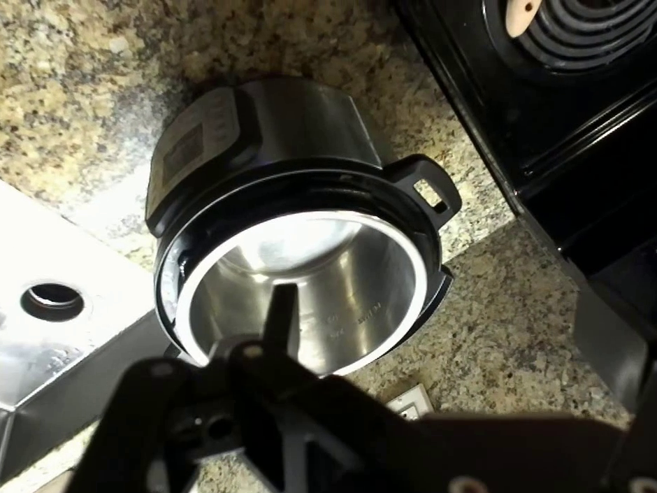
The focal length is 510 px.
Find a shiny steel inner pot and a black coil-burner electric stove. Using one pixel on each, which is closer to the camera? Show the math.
Shiny steel inner pot: pixel (349, 307), depth ≈ 49.0 cm
Black coil-burner electric stove: pixel (629, 126), depth ≈ 54.5 cm
Compare the depths: 49.0 < 54.5
Closer to the camera: shiny steel inner pot
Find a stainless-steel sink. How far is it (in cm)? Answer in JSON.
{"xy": [69, 377], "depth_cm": 89.9}
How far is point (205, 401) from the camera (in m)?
0.111
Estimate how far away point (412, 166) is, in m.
0.368
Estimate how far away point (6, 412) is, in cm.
93.7
